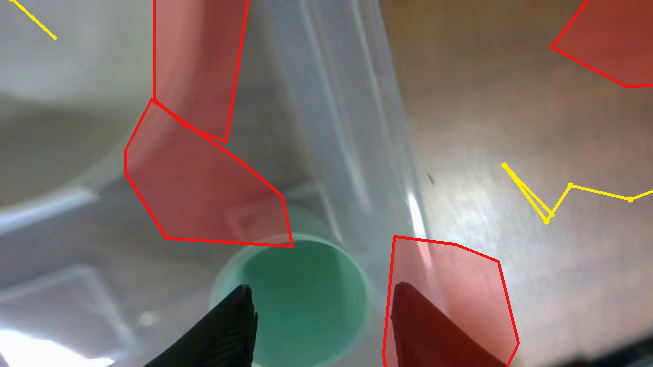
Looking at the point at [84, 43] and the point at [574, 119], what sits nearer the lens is the point at [84, 43].
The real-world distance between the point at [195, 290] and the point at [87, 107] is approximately 14.2 centimeters.
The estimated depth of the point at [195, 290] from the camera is 24.5 centimeters.
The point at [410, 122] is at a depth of 24.8 centimeters.
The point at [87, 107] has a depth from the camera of 19.9 centimeters.
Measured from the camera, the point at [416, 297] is 8.2 centimeters away.
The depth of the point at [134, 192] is 21.9 centimeters.
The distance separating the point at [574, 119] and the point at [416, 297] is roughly 28.6 centimeters.
